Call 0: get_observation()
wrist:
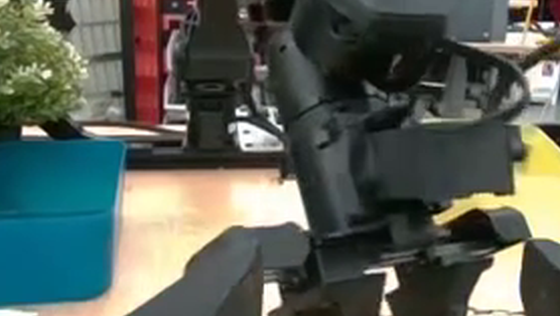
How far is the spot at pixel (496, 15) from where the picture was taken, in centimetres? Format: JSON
{"estimate_cm": 233.3}
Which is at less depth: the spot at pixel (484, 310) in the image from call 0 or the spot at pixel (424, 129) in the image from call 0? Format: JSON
{"estimate": "spot at pixel (424, 129) in the image from call 0"}
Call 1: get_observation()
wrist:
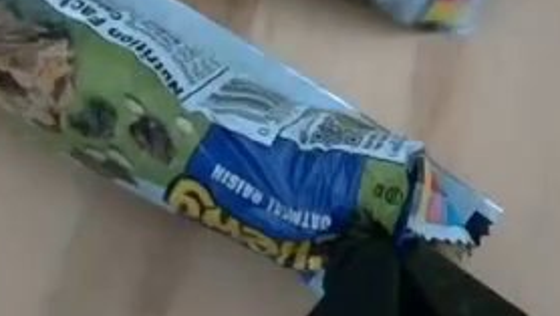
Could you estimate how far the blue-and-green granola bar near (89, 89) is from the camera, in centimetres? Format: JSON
{"estimate_cm": 11.2}
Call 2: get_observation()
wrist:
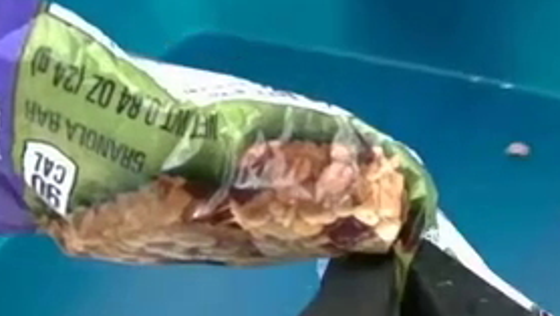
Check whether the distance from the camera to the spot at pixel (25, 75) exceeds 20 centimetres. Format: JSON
{"estimate": false}
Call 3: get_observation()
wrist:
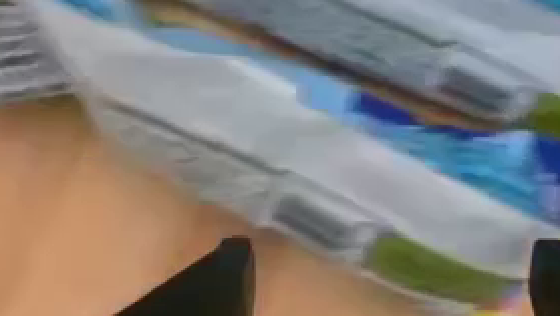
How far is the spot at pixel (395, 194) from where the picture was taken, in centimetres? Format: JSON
{"estimate_cm": 10.6}
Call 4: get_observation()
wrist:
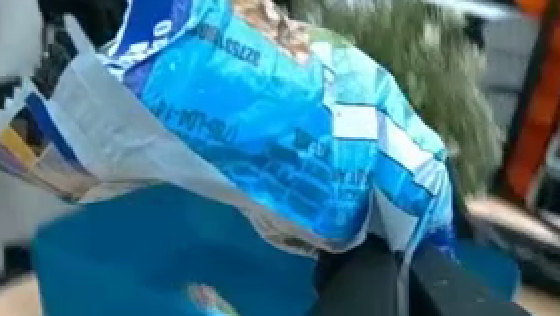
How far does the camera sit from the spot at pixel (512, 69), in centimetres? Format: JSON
{"estimate_cm": 244.8}
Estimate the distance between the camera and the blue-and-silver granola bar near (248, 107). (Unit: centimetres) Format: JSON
{"estimate_cm": 9.7}
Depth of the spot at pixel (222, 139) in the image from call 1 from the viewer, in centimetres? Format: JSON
{"estimate_cm": 10.6}
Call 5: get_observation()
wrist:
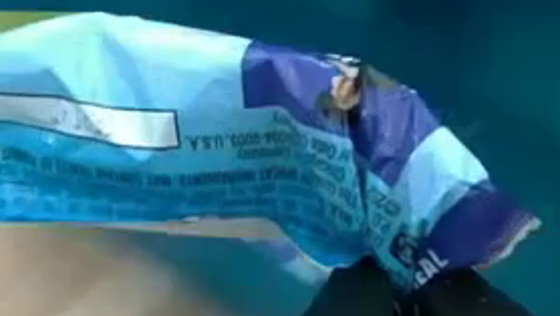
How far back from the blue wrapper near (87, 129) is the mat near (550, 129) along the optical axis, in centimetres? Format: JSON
{"estimate_cm": 18.6}
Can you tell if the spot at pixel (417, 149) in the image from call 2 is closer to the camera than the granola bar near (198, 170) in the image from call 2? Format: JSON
{"estimate": false}
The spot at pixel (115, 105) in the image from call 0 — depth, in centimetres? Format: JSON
{"estimate_cm": 281.1}
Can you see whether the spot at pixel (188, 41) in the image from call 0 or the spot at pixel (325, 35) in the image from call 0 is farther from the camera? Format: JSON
{"estimate": "spot at pixel (188, 41) in the image from call 0"}
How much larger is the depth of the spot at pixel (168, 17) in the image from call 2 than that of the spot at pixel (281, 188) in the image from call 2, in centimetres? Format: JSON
{"estimate_cm": 19.6}
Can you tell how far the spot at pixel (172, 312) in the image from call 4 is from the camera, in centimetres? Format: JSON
{"estimate_cm": 32.5}
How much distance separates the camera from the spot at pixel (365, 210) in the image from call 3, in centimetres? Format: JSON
{"estimate_cm": 10.7}
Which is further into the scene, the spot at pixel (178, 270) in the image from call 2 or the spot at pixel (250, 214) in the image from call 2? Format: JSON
{"estimate": "spot at pixel (178, 270) in the image from call 2"}
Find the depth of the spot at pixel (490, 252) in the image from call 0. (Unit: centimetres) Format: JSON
{"estimate_cm": 31.1}
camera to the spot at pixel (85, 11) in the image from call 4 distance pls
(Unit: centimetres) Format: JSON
{"estimate_cm": 68.5}
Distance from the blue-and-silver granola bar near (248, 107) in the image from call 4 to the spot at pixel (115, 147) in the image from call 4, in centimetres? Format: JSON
{"estimate_cm": 2.1}
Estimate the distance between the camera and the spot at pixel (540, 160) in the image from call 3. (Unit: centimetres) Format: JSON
{"estimate_cm": 11.2}
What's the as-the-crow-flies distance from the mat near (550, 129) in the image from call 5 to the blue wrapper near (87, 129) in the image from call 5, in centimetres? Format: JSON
{"estimate_cm": 24.0}
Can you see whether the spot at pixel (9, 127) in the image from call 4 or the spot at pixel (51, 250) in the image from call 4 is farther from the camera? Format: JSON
{"estimate": "spot at pixel (51, 250) in the image from call 4"}
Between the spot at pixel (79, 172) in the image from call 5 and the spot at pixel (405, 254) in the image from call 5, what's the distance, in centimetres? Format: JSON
{"estimate_cm": 5.1}
